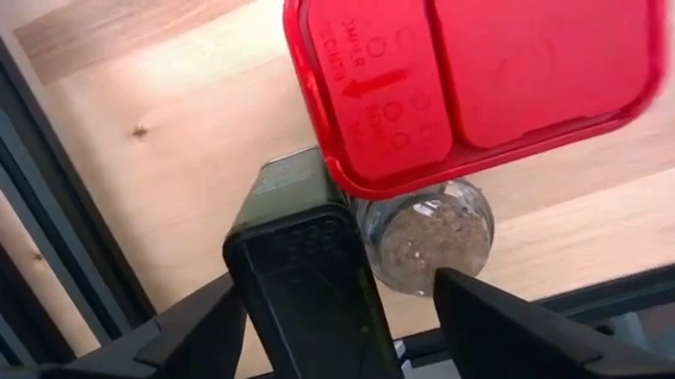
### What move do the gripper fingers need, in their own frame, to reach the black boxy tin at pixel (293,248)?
left by 1.2 cm, up by 1.8 cm, back by 1.4 cm

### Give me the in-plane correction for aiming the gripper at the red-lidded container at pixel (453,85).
right by 1.9 cm, up by 5.4 cm

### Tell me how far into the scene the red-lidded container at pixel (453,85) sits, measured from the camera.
~7.4 cm

